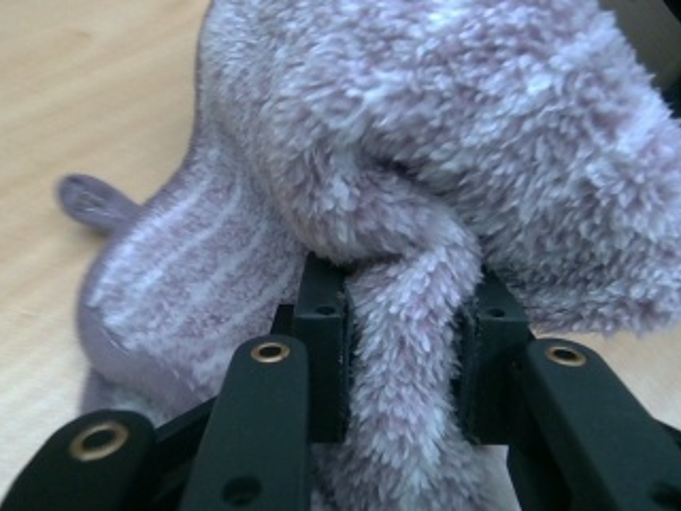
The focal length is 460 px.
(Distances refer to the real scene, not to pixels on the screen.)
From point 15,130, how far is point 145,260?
91 millimetres

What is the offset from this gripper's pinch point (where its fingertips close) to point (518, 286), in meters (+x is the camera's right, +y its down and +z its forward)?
(0.023, -0.002, -0.025)

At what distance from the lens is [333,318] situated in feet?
0.248

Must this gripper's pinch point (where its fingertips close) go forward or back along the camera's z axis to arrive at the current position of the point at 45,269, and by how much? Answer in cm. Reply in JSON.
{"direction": "forward", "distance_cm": 2.0}

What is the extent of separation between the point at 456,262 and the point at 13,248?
12.9cm

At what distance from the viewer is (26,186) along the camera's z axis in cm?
14.9

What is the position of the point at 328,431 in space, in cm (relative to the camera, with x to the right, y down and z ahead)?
(-0.2, 3.0, 7.9)

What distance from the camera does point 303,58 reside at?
0.260 feet

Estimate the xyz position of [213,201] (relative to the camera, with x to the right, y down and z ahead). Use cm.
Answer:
(-3.3, -1.4, 12.2)

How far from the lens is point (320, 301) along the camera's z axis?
80 millimetres

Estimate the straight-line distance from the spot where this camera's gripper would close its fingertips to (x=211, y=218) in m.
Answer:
0.048

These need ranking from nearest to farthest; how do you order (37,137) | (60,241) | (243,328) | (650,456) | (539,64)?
(650,456) < (539,64) < (243,328) < (60,241) < (37,137)

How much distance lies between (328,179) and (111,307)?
63 mm

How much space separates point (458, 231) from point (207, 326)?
0.198 feet

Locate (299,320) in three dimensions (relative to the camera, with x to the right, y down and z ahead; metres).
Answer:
(-0.007, 0.011, 0.076)

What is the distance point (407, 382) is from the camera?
78 mm

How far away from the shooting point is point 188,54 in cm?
19.5

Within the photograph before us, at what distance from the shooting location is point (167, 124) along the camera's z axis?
0.171m

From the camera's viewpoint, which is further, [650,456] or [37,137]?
[37,137]

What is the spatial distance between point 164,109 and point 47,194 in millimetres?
53

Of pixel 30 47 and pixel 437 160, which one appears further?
pixel 30 47

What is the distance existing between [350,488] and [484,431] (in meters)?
0.025

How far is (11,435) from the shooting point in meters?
0.109

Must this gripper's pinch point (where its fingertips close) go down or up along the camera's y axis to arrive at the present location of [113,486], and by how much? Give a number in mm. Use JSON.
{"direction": "down", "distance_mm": 18}

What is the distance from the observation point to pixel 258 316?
0.107 metres

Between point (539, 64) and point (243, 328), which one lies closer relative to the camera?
point (539, 64)

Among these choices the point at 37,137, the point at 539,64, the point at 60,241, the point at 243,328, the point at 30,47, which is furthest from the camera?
the point at 30,47
